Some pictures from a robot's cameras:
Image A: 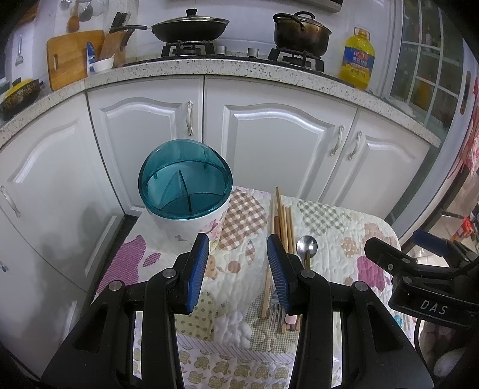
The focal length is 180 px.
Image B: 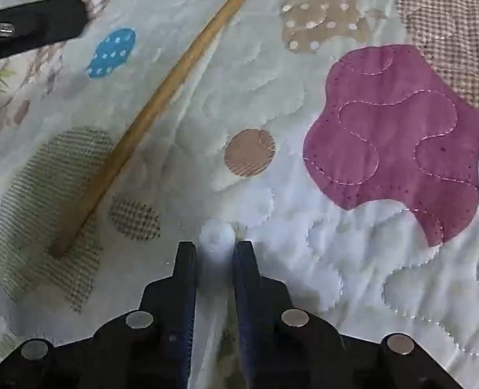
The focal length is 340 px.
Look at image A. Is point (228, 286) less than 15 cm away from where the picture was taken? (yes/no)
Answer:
No.
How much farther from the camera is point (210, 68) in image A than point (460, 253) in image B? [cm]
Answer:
27.2 cm.
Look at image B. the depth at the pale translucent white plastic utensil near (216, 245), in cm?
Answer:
About 12.9 cm.
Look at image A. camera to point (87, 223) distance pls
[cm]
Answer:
About 55.6 cm.
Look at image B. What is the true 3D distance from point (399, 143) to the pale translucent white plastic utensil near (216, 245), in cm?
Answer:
About 7.9 cm.
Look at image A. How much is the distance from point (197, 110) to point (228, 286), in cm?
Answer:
About 44.5 cm.
